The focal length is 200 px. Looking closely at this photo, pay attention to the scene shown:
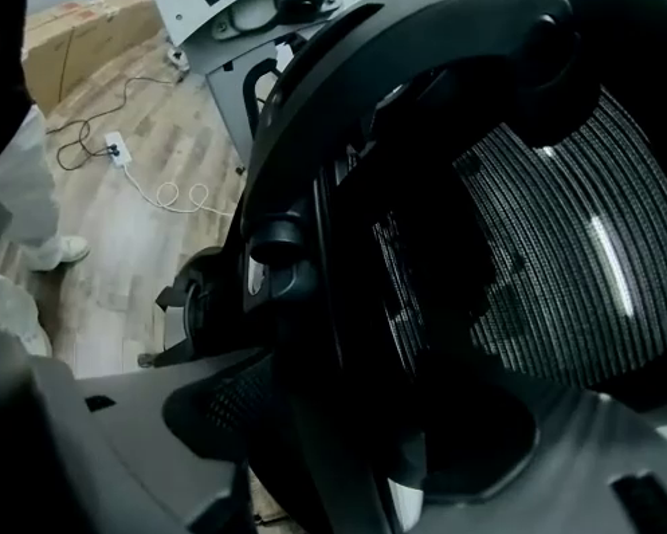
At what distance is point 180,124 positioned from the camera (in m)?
1.036

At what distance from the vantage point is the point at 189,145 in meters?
1.081

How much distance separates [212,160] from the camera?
120.9 centimetres

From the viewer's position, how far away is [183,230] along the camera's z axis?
954 millimetres

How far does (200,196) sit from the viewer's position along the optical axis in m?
1.084

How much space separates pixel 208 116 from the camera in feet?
4.099

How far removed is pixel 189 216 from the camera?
1000 millimetres

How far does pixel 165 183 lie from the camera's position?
0.911m
